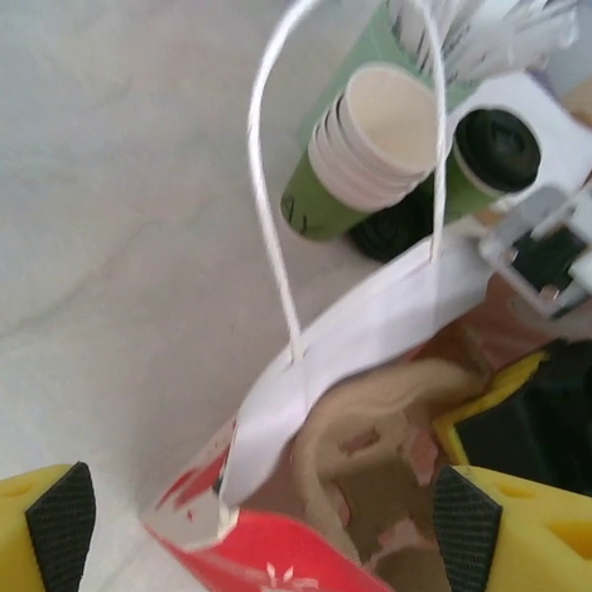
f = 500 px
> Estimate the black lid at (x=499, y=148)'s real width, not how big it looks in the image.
Approximately 84 mm.
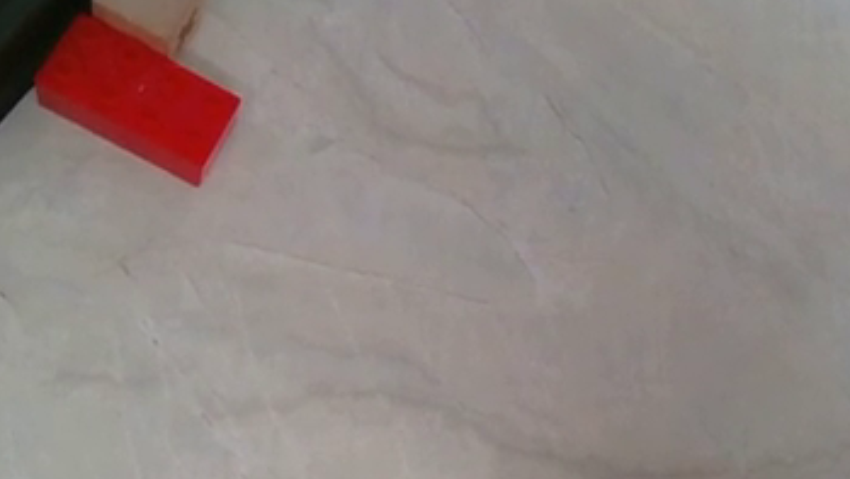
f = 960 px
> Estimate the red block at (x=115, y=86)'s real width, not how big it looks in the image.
Approximately 35 mm.
